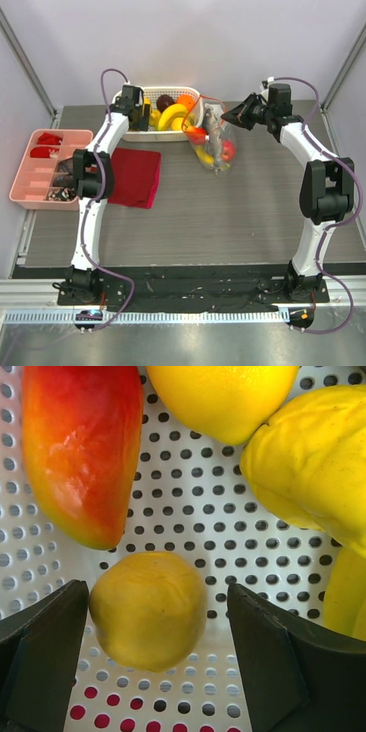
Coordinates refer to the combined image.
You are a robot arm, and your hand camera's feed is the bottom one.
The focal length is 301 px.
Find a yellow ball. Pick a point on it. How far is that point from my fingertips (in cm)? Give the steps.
Where the fingertips would meet: pixel (156, 587), depth ≈ 14.9 cm
Yellow ball: pixel (148, 610), depth ≈ 13.2 cm
Forward = object depth - fingertip depth = 13.2 - 14.9 = -1.7 cm
Right of the fingertips ≈ -0.3 cm
Down from the fingertips ≈ 0.8 cm
Straight-line distance = √(forward² + right² + down²) = √((-1.7)² + (-0.3)² + 0.8²) = 1.9 cm
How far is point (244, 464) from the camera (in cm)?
14.2
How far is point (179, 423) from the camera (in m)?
0.169
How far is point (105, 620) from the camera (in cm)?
13.7
